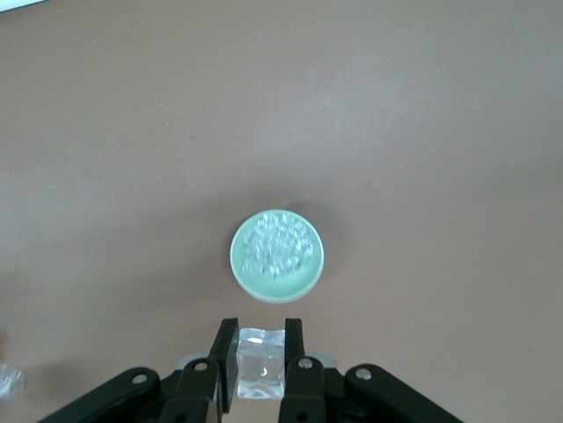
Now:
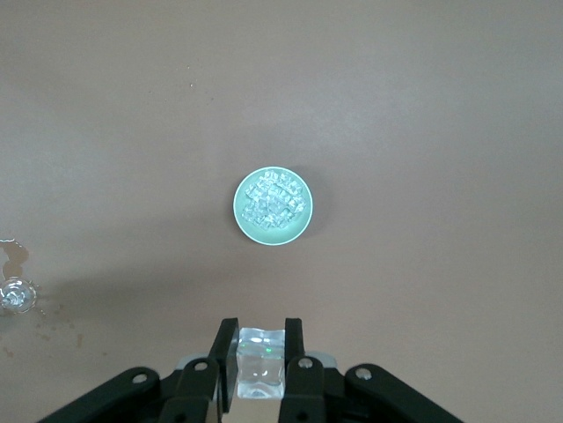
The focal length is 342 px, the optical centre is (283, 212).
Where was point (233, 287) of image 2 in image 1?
hidden
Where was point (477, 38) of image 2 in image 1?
[496, 25]
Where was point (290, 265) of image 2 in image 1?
[305, 315]
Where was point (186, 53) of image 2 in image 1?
[154, 88]
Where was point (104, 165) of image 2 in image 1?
[79, 227]
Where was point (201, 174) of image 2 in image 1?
[190, 224]
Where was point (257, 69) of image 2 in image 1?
[239, 96]
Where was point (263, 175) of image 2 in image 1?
[261, 220]
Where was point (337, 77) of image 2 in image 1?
[334, 93]
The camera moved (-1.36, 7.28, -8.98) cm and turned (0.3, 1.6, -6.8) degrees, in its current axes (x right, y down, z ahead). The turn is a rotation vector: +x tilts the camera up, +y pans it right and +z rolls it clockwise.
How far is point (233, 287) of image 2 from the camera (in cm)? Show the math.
Same point in image 1: hidden, so can't triangulate
Depth ~ 65.5 cm
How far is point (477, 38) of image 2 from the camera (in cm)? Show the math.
Same point in image 1: (496, 25)
Lens distortion: small
Corrected for the turn = (496, 25) rotated by (-0.3, -1.6, 6.8) degrees = (502, 56)
Disparity in x = 502 - 477 = 25 px
Pixels from centre = 502 - 283 = 219 px
Depth = (focal length * move right - pixels from centre * move ahead) / disparity = (342 * (-1.36) - 219 * (-8.98)) / 25 = (-465.12 - (-1966.62)) / 25 = 1501.5 / 25 = 60.1 cm
